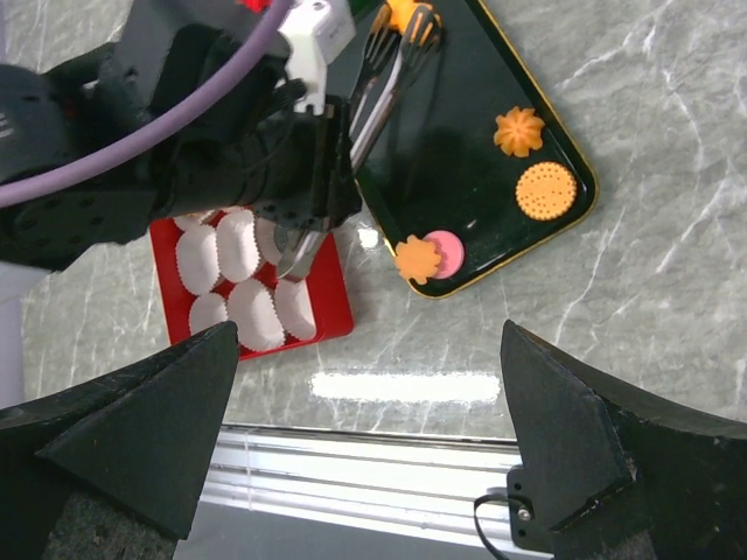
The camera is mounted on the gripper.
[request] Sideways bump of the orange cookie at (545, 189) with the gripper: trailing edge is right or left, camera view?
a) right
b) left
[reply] b
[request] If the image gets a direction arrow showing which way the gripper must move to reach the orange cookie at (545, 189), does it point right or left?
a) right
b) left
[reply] a
